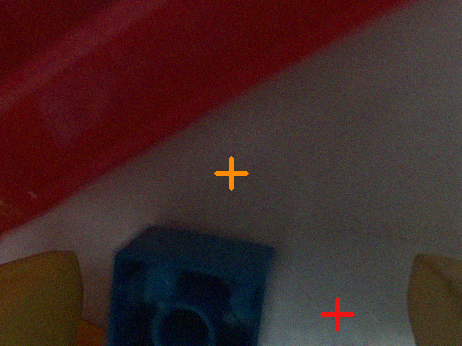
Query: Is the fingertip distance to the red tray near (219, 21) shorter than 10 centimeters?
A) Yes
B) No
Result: A
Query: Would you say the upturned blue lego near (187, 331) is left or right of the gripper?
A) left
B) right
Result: A
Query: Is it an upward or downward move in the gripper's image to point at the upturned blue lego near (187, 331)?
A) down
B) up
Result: A
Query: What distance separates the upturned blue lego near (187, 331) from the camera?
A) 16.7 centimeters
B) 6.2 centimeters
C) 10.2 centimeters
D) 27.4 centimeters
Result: C
